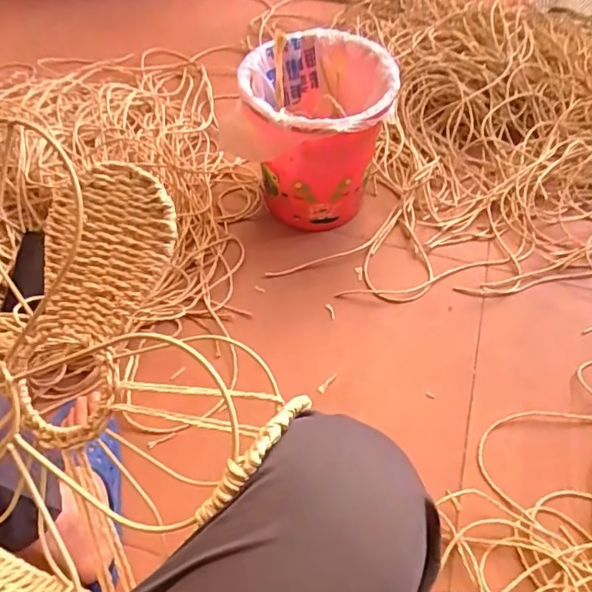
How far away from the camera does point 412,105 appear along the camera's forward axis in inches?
40.84

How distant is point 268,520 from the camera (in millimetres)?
256

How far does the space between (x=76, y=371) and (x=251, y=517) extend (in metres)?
0.634

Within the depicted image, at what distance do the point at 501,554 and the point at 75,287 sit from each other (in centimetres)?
63.3

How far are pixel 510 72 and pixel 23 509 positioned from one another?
1.046 metres

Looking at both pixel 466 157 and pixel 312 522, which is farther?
pixel 466 157

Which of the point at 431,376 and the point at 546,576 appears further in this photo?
the point at 431,376

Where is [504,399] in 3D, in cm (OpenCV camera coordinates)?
(31.5, 15.6, 79.2)

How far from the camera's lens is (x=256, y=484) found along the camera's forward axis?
271mm

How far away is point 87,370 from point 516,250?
749 millimetres

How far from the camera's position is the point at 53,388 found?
0.809m

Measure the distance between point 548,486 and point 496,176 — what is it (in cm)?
57.4

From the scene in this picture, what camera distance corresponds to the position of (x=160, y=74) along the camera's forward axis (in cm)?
119.0

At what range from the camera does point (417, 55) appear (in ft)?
3.412

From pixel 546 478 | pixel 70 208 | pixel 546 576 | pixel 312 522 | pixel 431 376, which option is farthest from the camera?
pixel 431 376

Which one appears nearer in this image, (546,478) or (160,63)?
(546,478)

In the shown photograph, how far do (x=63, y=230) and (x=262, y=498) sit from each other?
27.3cm

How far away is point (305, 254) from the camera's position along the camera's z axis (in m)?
0.938

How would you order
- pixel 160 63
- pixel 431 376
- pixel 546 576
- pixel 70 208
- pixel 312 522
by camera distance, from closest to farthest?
pixel 312 522 → pixel 70 208 → pixel 546 576 → pixel 431 376 → pixel 160 63

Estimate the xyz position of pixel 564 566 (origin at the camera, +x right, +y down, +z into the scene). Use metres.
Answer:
(0.332, 0.334, 0.649)

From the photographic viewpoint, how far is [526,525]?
690 mm

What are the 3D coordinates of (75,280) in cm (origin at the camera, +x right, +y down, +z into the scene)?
(-17.2, -1.2, 41.0)

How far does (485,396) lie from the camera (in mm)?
798
